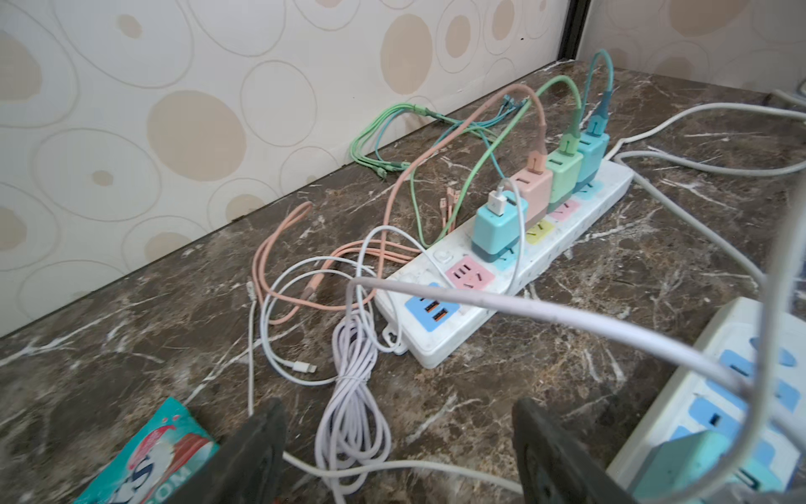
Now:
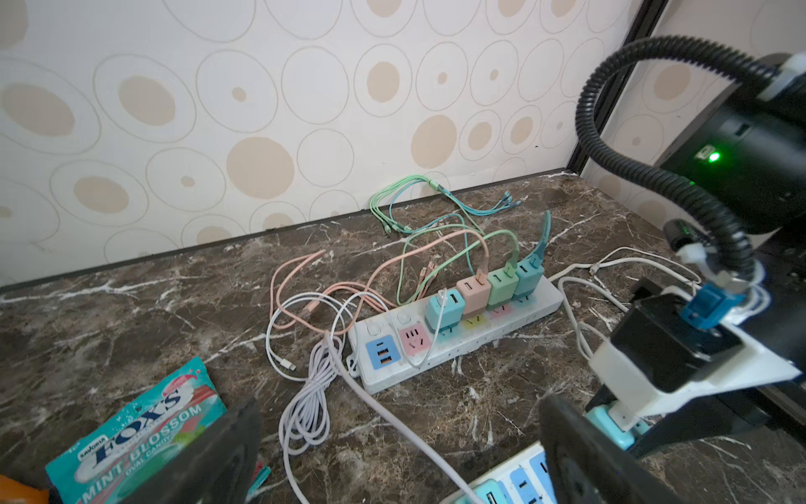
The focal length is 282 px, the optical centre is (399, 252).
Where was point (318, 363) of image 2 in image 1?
[347, 350]
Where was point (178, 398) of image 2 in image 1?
[150, 468]
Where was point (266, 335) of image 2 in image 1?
[263, 339]
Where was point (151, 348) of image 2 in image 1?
[105, 408]
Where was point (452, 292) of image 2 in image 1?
[506, 194]
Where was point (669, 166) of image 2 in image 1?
moved
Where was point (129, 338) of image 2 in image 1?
[71, 404]
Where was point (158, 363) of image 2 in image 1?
[119, 424]
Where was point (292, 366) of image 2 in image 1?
[311, 366]
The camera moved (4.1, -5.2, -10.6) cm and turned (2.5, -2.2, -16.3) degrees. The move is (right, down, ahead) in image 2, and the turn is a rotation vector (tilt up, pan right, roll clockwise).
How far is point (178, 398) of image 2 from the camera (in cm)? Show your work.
Same point in image 1: (150, 468)
Lens distortion: small, but non-square pixels can throw off triangulation
Depth by eye ≈ 29.9 cm
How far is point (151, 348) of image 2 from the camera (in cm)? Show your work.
Same point in image 1: (105, 408)
Lens distortion: small, but non-square pixels can throw off triangulation
Depth by eye ≈ 36.0 cm
